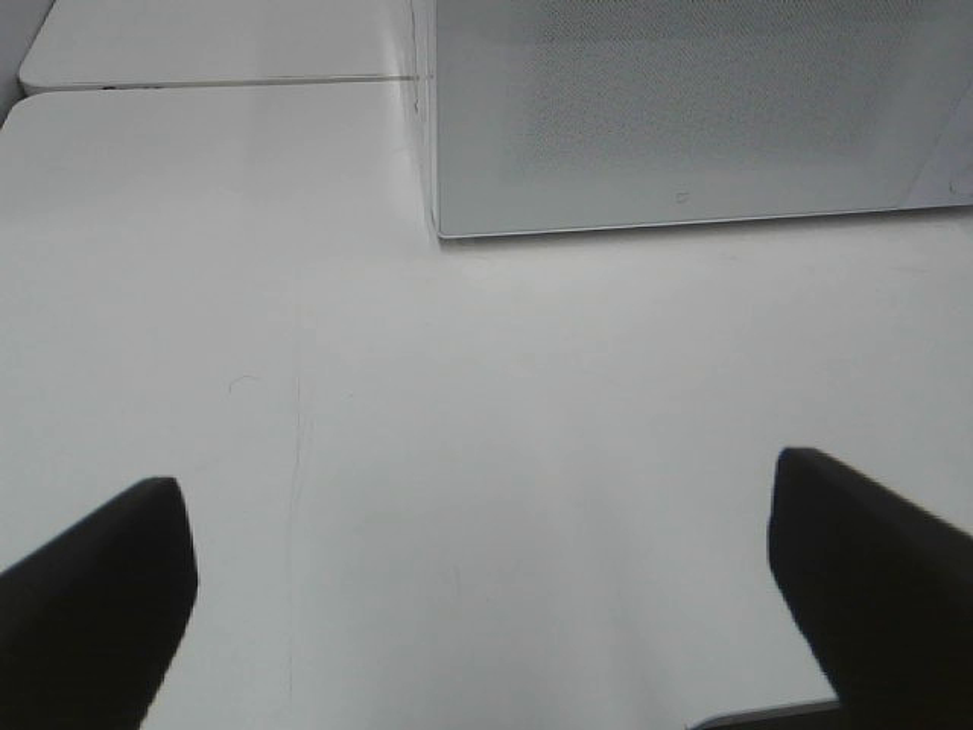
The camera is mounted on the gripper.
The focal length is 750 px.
(1) fingers to the microwave near x=575, y=114 how far
Use centimeters. Tell me briefly.
Solution: The distance from the fingertips to the microwave near x=575, y=114 is 39.9 centimeters.
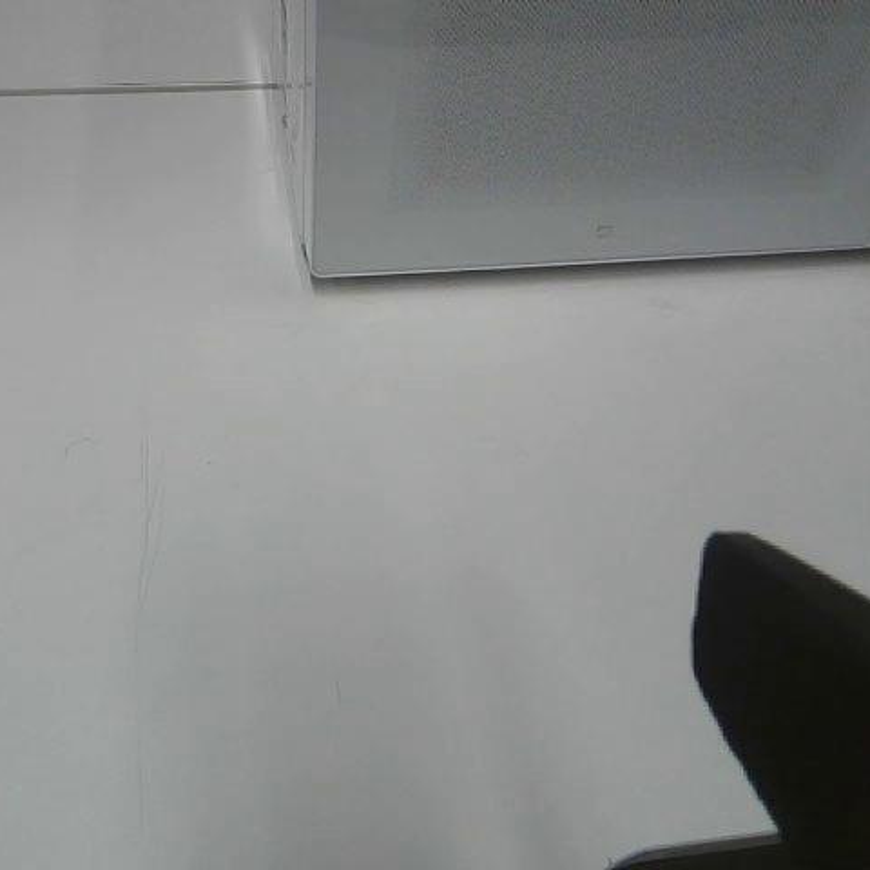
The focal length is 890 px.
(2) fingers to the microwave near x=463, y=135 how far
Use centimeters. Tell me briefly.
Solution: The distance from the fingertips to the microwave near x=463, y=135 is 39.9 centimeters.
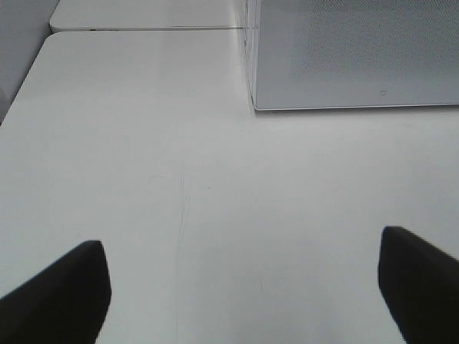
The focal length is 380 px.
(3) fingers to the microwave near x=320, y=54 how far
Use centimeters. Tell me briefly.
Solution: The distance from the fingertips to the microwave near x=320, y=54 is 39.1 centimeters.
